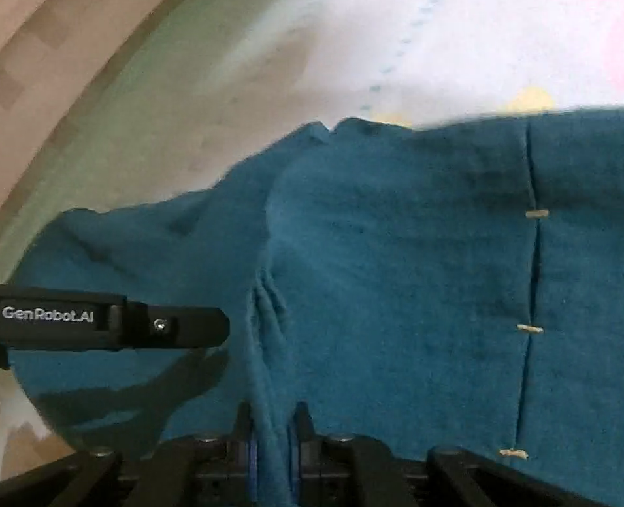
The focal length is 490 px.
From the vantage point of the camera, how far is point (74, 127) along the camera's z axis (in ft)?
2.29

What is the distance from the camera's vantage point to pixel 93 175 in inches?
20.51

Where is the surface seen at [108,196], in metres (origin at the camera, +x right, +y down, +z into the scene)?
(-0.193, -0.058, 0.438)

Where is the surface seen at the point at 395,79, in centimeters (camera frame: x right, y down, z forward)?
(5.7, -11.7, 31.0)

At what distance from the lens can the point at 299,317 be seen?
6.53 inches

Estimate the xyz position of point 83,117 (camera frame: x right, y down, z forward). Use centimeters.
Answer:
(-35.7, -22.7, 69.8)

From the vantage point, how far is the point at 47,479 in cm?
6.9

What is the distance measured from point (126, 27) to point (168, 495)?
80.1cm

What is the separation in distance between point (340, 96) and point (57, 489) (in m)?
0.31

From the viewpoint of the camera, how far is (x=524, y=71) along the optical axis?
0.809 feet

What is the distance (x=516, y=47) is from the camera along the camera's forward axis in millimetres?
268

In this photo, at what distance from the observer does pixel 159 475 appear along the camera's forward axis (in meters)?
0.07

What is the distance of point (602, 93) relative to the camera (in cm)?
20.3

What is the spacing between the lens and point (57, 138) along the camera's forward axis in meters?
0.68
